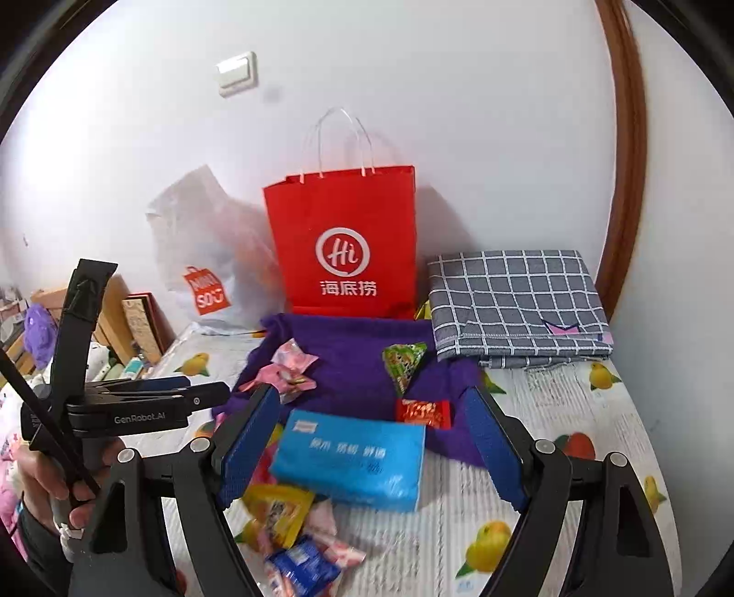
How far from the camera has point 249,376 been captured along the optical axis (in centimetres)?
39.8

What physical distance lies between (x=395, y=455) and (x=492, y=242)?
44.6 cm

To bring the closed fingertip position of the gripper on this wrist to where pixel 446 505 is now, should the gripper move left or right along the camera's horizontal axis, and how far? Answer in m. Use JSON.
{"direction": "right", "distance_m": 0.080}

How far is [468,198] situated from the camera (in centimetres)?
48.1

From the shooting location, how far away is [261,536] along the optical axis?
0.632ft

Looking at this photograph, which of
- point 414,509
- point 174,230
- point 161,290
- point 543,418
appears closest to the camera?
point 414,509

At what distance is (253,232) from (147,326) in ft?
1.905

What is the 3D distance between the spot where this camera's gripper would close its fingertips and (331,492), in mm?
192

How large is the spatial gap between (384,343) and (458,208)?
0.289 metres

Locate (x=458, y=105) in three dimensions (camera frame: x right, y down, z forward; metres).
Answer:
(0.151, -0.366, 0.385)

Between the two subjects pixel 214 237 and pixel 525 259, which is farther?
pixel 525 259

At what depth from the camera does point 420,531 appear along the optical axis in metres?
0.230

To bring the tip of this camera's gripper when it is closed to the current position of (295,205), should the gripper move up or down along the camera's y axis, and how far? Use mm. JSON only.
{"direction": "up", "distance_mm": 196}

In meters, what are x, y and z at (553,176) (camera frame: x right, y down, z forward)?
(0.357, -0.268, 0.426)

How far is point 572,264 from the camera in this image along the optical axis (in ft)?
1.518

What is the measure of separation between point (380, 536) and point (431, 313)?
13.26 inches

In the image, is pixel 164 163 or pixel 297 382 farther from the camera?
pixel 164 163

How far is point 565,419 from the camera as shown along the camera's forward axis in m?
0.313

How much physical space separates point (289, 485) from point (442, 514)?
0.551ft

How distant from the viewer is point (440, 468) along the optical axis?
0.292 meters

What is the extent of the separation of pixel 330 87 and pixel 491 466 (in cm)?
56.2

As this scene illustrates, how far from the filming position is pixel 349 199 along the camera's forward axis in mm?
378

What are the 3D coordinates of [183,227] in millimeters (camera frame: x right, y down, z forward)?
(-299, -135, 360)

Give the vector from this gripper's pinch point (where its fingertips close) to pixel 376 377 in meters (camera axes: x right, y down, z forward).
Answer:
(0.005, 0.060, 0.287)

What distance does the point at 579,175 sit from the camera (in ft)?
1.346

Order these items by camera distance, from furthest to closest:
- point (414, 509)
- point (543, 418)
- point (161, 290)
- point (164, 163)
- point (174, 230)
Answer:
1. point (161, 290)
2. point (164, 163)
3. point (174, 230)
4. point (543, 418)
5. point (414, 509)

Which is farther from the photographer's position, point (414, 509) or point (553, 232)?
point (553, 232)
